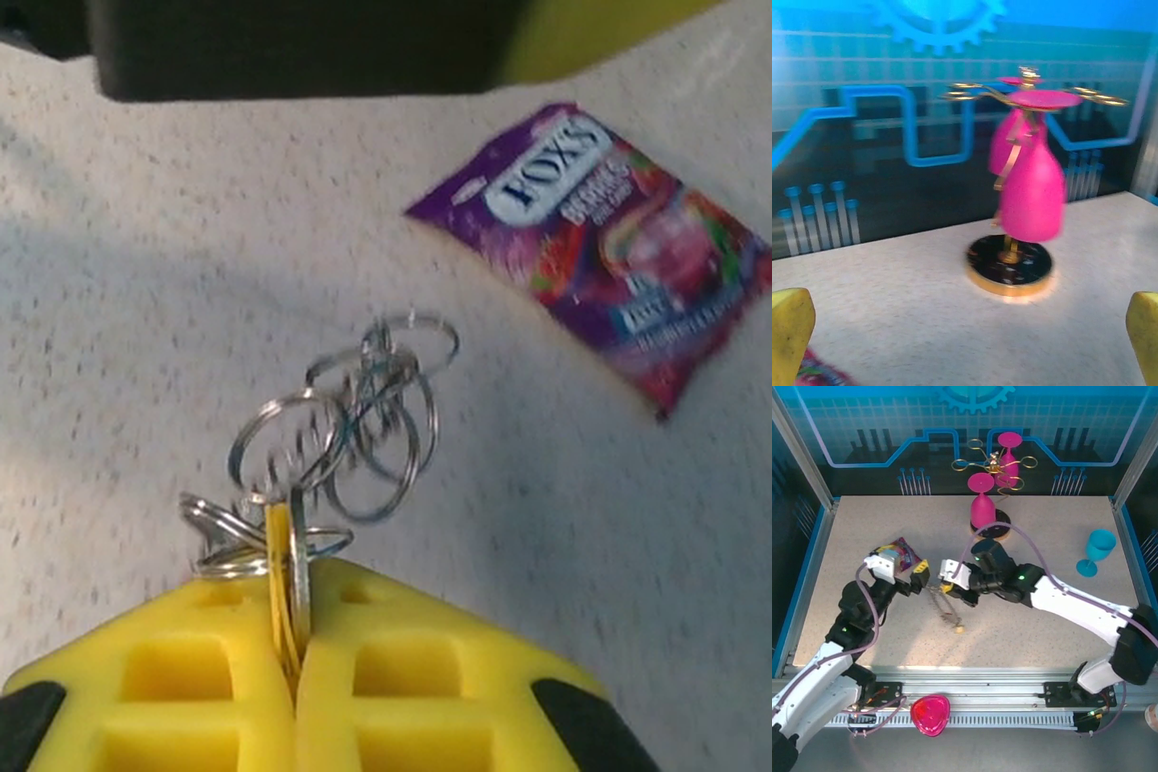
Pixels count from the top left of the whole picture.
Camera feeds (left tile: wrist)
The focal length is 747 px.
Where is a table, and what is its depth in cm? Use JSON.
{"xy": [54, 335], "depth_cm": 33.6}
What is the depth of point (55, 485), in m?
0.304
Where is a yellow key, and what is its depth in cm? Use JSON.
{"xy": [284, 548], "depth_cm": 8.1}
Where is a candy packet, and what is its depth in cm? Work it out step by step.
Location: (598, 248)
Edges: (484, 145), (726, 341)
Size in pixels = sqrt((726 - 484)^2 + (341 - 145)^2) = 311 px
True size ≈ 16.3 cm
Distance = focal length * true size / size in pixels = 747 * 16.3 / 311 = 39.2 cm
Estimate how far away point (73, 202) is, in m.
0.373
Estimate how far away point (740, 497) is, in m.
0.346
